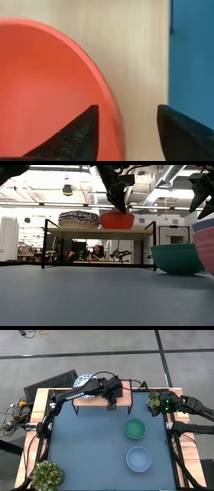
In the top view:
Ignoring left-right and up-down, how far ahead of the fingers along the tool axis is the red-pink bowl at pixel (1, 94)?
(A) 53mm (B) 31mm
(A)
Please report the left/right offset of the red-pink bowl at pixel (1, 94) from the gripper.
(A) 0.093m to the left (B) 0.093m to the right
(A)
